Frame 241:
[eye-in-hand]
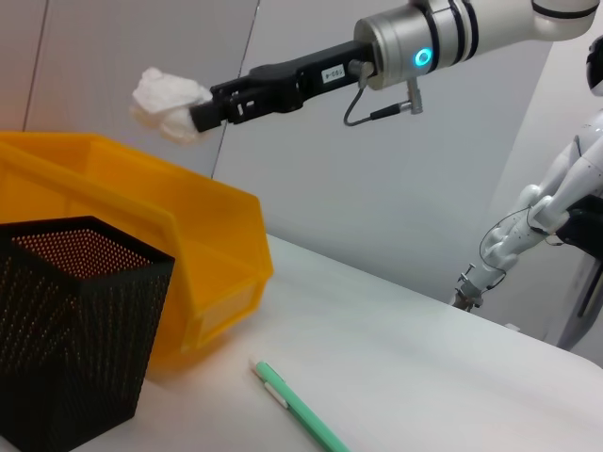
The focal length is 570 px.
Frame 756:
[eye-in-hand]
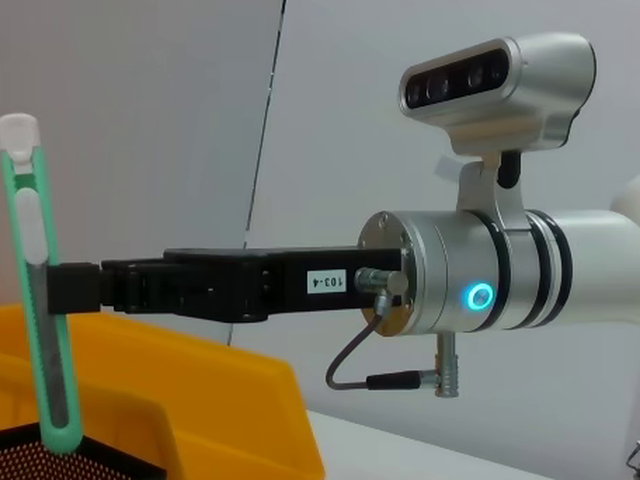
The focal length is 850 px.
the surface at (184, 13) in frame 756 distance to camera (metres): 0.71
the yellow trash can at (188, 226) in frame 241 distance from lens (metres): 0.53
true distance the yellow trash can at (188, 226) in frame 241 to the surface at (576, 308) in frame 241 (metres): 1.82
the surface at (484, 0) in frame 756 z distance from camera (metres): 0.84
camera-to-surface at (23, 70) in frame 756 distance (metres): 0.54
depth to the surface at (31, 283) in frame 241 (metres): 0.29
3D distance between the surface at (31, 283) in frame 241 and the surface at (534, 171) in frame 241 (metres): 2.44
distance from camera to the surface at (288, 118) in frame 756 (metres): 0.90
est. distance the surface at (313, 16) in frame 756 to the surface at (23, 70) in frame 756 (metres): 0.41
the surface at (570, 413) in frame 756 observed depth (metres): 0.82
